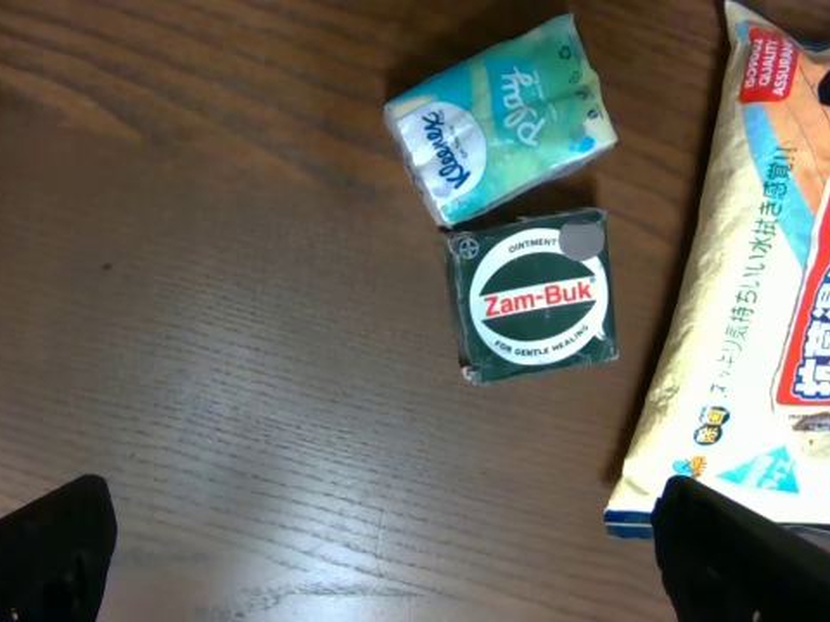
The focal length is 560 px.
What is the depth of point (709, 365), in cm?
21.8
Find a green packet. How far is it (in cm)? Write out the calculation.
Pixel: (500, 123)
Opposite edges: (409, 167), (597, 79)
Span in pixels = √((597 − 409)² + (167 − 79)²) = 208 px
Physical span ≈ 7.6 cm
Depth = focal length × physical span ÷ span in pixels = 560 × 7.6 ÷ 208 = 20.5 cm
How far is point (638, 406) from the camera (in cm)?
26.1
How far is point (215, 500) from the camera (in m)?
0.264
